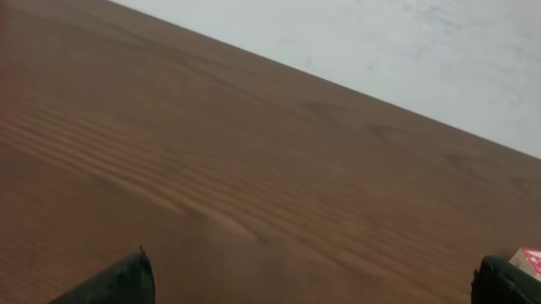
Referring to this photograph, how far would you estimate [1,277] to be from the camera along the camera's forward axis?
0.257 metres

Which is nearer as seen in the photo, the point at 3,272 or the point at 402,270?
the point at 3,272

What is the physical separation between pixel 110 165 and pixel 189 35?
30.6 cm

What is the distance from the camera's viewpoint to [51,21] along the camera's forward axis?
521mm

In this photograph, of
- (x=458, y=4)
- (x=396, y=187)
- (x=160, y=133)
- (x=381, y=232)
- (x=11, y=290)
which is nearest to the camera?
(x=11, y=290)

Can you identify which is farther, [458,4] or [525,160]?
[525,160]

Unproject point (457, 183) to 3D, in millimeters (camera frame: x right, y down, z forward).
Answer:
(224, 38, 467)

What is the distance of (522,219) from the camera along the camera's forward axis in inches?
17.37

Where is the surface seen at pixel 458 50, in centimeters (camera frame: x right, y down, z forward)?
(26.1, -14.0, 53.1)

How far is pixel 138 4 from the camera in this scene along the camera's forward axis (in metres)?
0.614

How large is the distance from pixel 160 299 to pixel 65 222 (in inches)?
3.52

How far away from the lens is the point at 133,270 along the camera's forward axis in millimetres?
91

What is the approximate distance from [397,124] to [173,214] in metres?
0.345

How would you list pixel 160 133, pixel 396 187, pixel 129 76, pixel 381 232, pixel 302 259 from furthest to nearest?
1. pixel 129 76
2. pixel 396 187
3. pixel 160 133
4. pixel 381 232
5. pixel 302 259

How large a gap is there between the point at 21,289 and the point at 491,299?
0.259 meters

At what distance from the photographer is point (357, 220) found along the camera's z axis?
372 mm

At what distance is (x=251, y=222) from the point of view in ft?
1.112

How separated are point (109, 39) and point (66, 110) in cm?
16.7

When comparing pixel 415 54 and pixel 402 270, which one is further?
pixel 415 54

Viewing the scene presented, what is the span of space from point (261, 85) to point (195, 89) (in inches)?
3.59

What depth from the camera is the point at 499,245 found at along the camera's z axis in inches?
15.50

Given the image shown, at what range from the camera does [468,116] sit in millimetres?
575

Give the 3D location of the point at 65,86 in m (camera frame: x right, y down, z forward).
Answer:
(-0.201, -0.065, 0.422)
